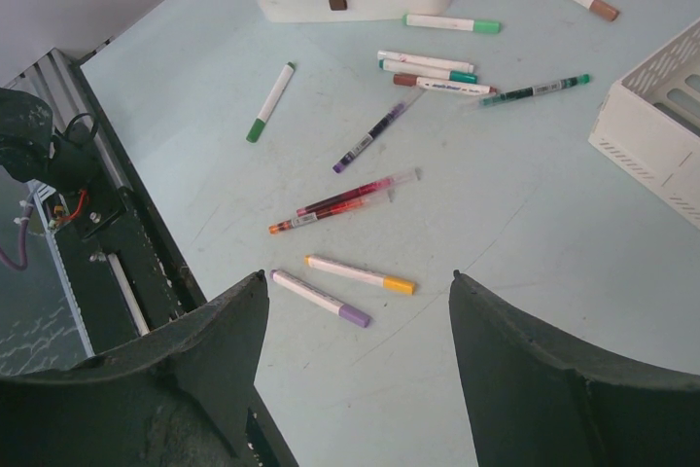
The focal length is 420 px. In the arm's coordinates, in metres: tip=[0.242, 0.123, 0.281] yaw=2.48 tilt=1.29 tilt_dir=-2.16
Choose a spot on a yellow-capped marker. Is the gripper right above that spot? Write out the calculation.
Yellow-capped marker: pixel (332, 267)
Where the gripper would land: (431, 357)
Gap right in the picture ≈ -0.097 m
Gap up in the picture ≈ 0.094 m
Picture right, in the arm's axes = (cos(yaw), sin(yaw)) = (cos(2.48), sin(2.48)) = (-0.789, 0.614)
Picture up, in the arm's axes = (-sin(yaw), cos(yaw)) = (-0.614, -0.789)
Move = gap right × picture right + gap up × picture up = -0.097 × (-0.789, 0.614) + 0.094 × (-0.614, -0.789) = (0.019, -0.134) m
Target = tip + move = (0.242, 0.123) + (0.019, -0.134) = (0.261, -0.011) m
Distance to move = √(0.019² + (-0.134)²) = 0.135 m
Lined up (within 0.02 m)? 0.135 ≥ 0.02, so no
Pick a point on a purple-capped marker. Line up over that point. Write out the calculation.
Purple-capped marker: pixel (339, 308)
Where the gripper would land: (431, 357)
Gap right in the picture ≈ -0.087 m
Gap up in the picture ≈ 0.049 m
Picture right, in the arm's axes = (cos(yaw), sin(yaw)) = (cos(2.48), sin(2.48)) = (-0.789, 0.614)
Picture up, in the arm's axes = (-sin(yaw), cos(yaw)) = (-0.614, -0.789)
Move = gap right × picture right + gap up × picture up = -0.087 × (-0.789, 0.614) + 0.049 × (-0.614, -0.789) = (0.039, -0.092) m
Target = tip + move = (0.242, 0.123) + (0.039, -0.092) = (0.281, 0.031) m
Distance to move = √(0.039² + (-0.092)²) = 0.100 m
Lined up before moving (within 0.02 m)? 0.100 ≥ 0.02, so no
